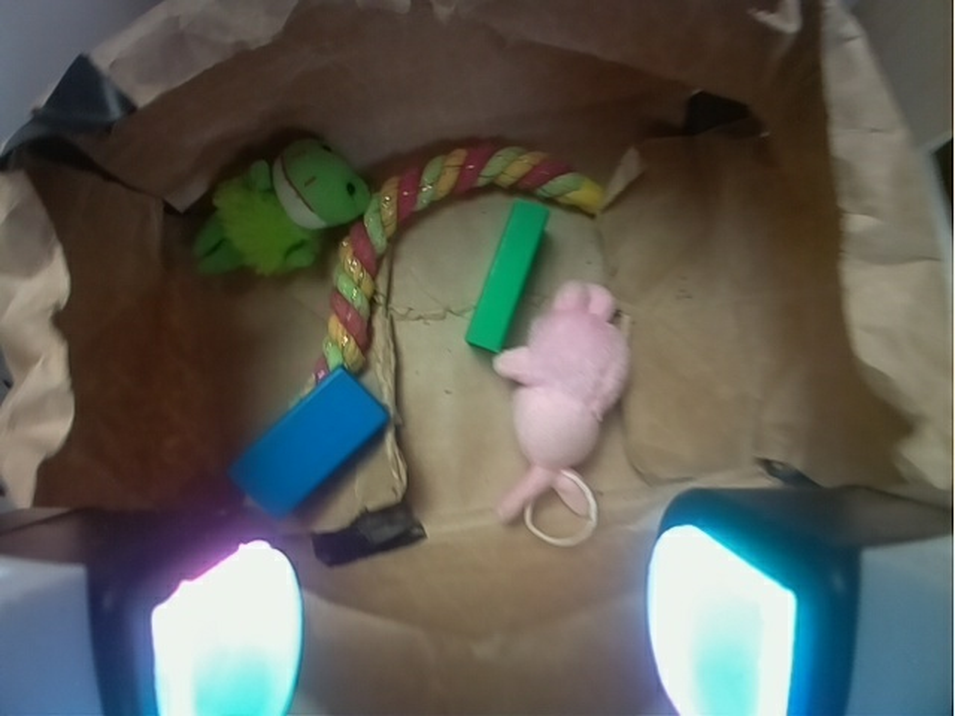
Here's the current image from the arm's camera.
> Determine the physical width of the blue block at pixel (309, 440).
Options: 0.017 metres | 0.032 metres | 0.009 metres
0.032 metres
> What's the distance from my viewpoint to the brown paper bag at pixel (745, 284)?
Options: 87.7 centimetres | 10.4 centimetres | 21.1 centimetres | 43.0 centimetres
21.1 centimetres
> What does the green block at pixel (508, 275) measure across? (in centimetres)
1.6 centimetres
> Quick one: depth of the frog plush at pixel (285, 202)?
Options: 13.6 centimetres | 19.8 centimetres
19.8 centimetres
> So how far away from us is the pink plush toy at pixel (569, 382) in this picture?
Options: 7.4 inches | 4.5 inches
7.4 inches
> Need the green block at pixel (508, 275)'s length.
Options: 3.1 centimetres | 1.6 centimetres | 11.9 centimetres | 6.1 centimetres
6.1 centimetres
